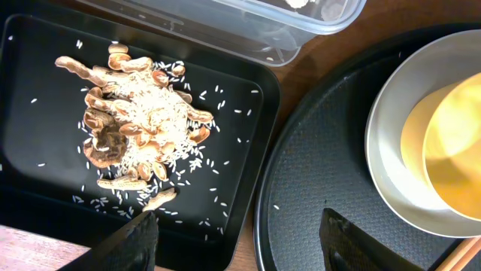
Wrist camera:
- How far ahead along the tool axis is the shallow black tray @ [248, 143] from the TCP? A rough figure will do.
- 14 cm
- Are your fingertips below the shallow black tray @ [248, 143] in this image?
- yes
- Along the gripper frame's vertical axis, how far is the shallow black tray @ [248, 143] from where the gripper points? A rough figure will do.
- 4 cm down
